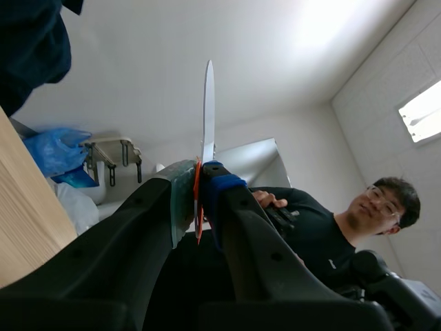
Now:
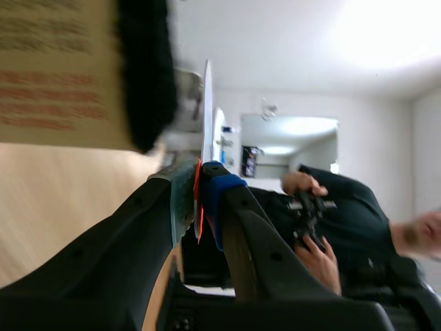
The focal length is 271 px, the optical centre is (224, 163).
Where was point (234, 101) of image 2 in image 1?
[174, 152]
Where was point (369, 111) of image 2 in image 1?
[299, 121]
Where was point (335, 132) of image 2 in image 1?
[276, 151]
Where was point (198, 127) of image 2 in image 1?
hidden
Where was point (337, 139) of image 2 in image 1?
[281, 158]
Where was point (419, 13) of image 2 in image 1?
[300, 32]
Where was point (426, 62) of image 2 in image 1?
[325, 68]
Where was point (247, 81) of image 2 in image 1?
[179, 130]
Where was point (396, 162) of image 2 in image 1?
[339, 158]
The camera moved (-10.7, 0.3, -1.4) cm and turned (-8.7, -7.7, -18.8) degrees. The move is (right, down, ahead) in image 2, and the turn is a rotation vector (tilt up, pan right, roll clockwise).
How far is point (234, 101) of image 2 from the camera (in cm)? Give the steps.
Match in image 1: (174, 152)
Lens distortion: small
Without the rotation = (174, 152) rotated by (8.7, 7.7, 18.8) degrees = (223, 102)
Shift in x = 223 − 234 = -11 px
Pixels from centre = 223 − 224 = -1 px
Depth = (focal length × move right − pixels from centre × move ahead) ÷ shift = (271 × (-10.7) − (-1) × (-1.4)) ÷ (-11) = (-2899.7 − 1.4) ÷ (-11) = -2901.1 ÷ (-11) = 263.7 cm
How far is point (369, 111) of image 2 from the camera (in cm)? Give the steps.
Match in image 1: (299, 121)
Lens distortion: small
Without the rotation = (299, 121) rotated by (8.7, 7.7, 18.8) degrees = (360, 110)
Shift in x = 360 − 369 = -9 px, too small to triangulate
Estimated depth ≈ 245.3 cm
